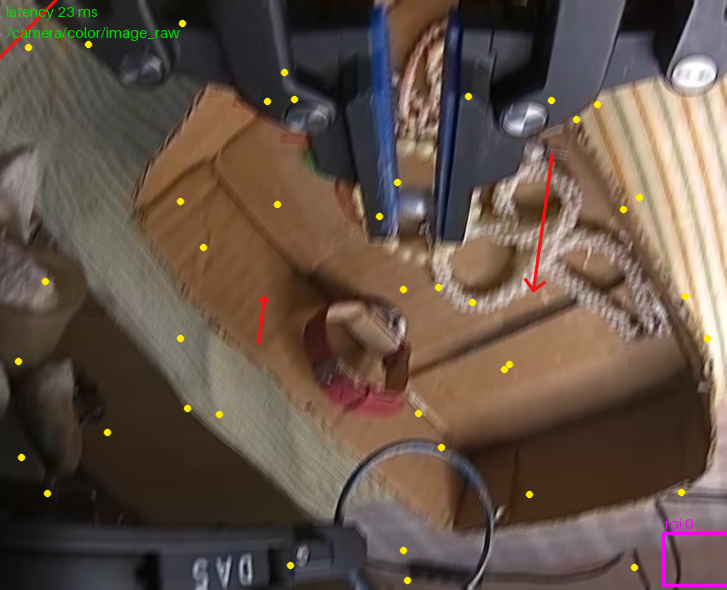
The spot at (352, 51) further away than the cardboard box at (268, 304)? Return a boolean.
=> false
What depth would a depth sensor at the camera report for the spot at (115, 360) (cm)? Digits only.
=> 104.0
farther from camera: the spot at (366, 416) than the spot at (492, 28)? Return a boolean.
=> true
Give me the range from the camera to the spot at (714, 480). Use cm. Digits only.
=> 29.7
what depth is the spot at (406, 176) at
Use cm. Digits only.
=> 24.1
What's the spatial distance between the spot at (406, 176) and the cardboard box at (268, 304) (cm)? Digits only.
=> 9.6
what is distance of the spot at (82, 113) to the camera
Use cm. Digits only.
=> 28.2
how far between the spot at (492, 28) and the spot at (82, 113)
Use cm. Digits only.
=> 29.1
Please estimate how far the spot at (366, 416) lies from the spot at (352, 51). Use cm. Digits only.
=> 24.3
